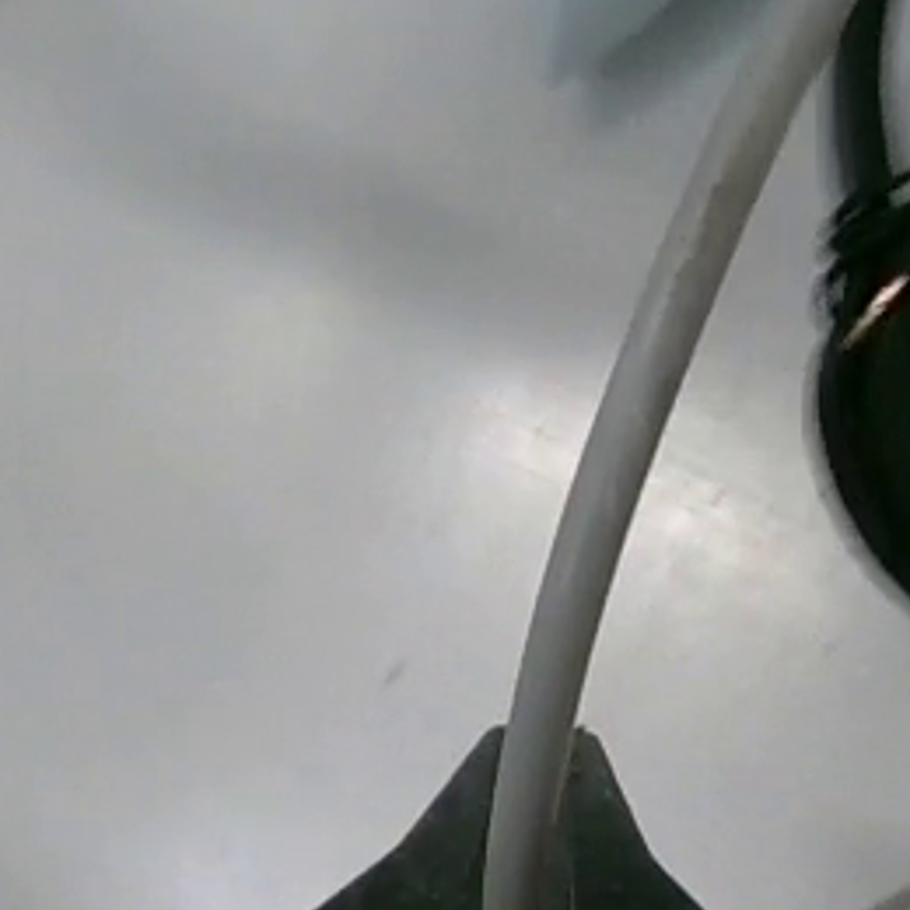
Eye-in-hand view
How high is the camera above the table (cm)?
29.7
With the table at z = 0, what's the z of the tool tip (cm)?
15.3
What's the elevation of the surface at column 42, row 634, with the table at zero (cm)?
0.0
